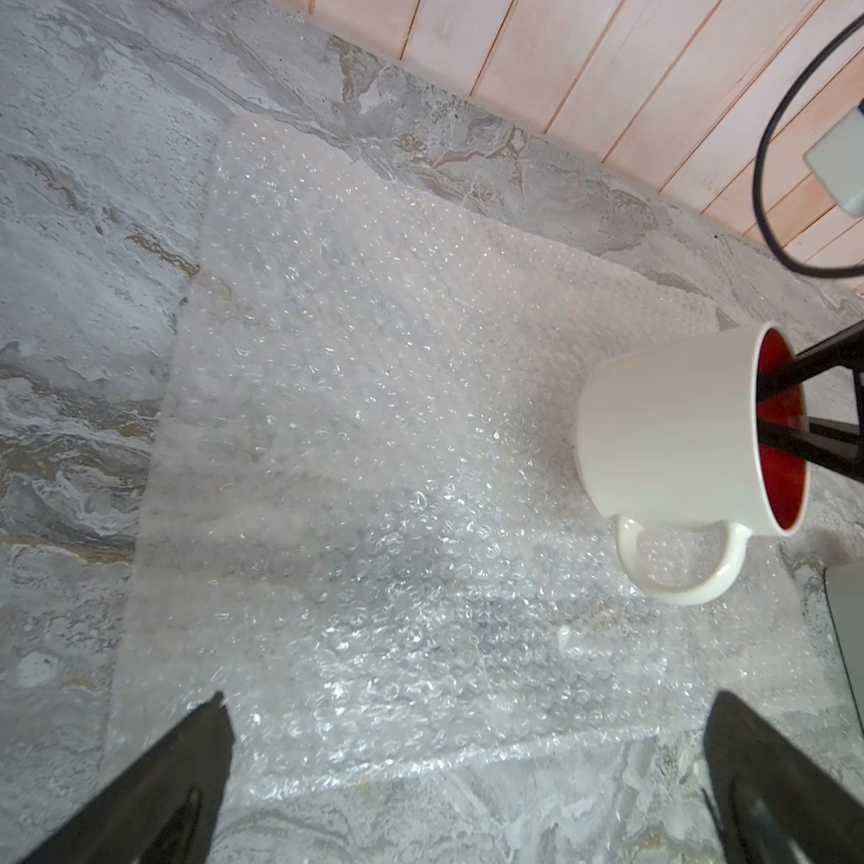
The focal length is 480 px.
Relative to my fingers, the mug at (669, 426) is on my right.
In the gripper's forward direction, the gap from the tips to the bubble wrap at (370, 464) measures 14.1 cm.
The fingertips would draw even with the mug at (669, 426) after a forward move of 12.0 cm.
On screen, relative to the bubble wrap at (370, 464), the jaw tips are lower.
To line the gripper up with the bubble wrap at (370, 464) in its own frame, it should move 4.7 cm left and 2.7 cm down.
